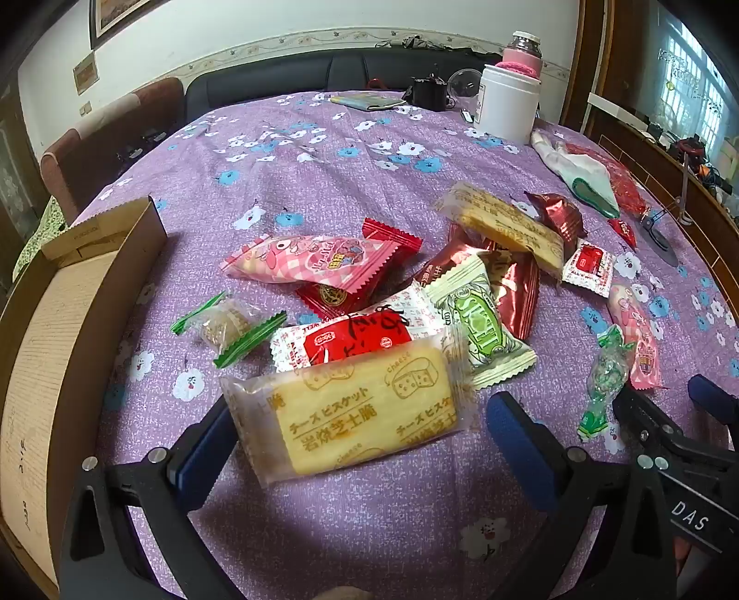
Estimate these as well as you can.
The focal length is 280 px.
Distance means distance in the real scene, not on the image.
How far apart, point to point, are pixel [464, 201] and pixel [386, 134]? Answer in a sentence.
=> Going straight from pixel [464, 201] to pixel [386, 134] covers 19.1 cm.
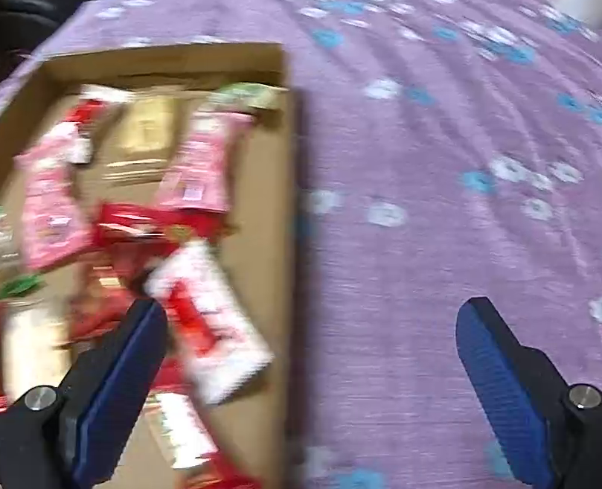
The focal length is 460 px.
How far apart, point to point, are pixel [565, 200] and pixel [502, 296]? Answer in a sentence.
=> Going straight from pixel [565, 200] to pixel [502, 296] covers 10.0 cm.
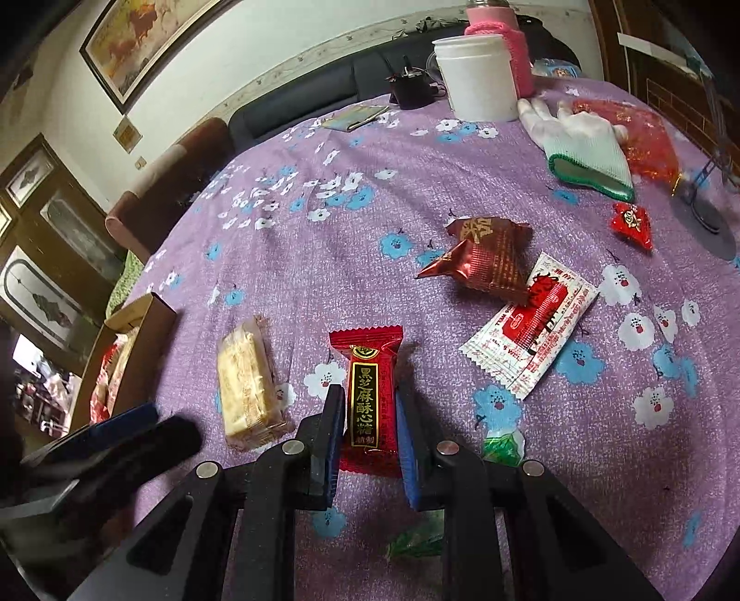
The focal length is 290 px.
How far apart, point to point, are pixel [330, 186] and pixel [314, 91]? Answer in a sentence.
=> Going straight from pixel [330, 186] to pixel [314, 91] covers 126.2 cm.
